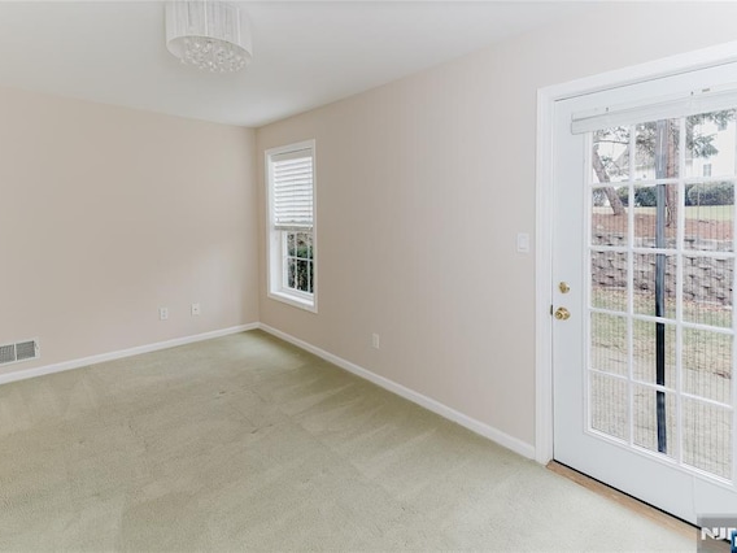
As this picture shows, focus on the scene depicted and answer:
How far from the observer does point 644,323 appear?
209 cm

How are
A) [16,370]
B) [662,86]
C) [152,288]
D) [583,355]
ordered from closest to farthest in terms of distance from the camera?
1. [662,86]
2. [583,355]
3. [16,370]
4. [152,288]

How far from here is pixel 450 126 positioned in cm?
281

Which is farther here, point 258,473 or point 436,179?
point 436,179

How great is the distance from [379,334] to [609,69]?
2403 mm

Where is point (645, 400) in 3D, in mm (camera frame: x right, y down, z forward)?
(1395, 624, 2111)

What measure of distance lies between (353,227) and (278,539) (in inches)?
98.9

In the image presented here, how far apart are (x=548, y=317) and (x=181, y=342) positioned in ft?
12.9

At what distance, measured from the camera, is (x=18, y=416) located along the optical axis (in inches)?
119

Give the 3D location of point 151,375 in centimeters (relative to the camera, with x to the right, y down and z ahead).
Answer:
(-200, 91, 380)

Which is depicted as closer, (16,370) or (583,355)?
(583,355)

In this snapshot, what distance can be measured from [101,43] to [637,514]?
3964 millimetres

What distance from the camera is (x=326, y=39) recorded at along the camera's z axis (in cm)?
253

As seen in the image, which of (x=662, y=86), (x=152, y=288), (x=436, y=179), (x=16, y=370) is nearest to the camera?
(x=662, y=86)

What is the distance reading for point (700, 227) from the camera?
6.16 ft

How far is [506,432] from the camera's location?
2622 mm

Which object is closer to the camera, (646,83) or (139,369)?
(646,83)

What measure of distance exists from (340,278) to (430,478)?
6.86 ft

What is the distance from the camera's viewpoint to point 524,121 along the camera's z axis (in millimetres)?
2405

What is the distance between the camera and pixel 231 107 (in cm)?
404

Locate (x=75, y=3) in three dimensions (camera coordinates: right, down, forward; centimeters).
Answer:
(-149, -139, 210)

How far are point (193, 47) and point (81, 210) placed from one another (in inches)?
102

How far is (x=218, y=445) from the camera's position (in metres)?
2.63
